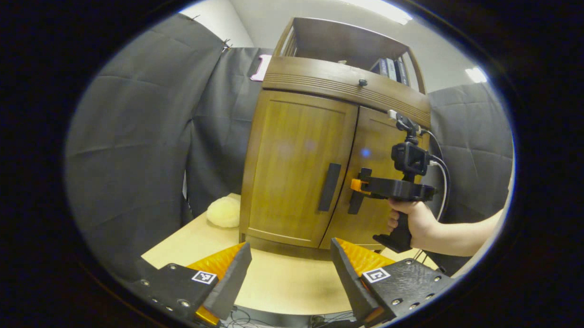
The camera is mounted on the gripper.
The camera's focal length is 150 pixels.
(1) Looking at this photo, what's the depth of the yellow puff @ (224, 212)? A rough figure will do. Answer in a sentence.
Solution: The camera sees the yellow puff @ (224, 212) at a depth of 60 centimeters.
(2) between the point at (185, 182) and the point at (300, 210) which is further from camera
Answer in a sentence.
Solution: In this photo, of the point at (185, 182) and the point at (300, 210), the more distant one is the point at (185, 182).
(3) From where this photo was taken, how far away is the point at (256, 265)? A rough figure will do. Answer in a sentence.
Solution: Relative to the camera, the point at (256, 265) sits at a depth of 40 centimeters.
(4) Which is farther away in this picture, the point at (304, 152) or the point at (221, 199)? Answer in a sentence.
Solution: For the point at (304, 152) versus the point at (221, 199), the deeper object is the point at (221, 199).
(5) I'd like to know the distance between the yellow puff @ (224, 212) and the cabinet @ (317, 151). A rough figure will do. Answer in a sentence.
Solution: The actual distance between the yellow puff @ (224, 212) and the cabinet @ (317, 151) is close to 50 centimeters.
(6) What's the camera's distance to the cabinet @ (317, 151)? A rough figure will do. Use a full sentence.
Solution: The distance between the camera and the cabinet @ (317, 151) comes out to 45 centimeters.
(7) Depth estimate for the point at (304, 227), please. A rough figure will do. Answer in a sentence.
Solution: The distance between the lens and the point at (304, 227) is 49 centimeters.
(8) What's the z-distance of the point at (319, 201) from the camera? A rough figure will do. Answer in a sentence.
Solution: The point at (319, 201) lies at roughly 47 centimeters from the camera.
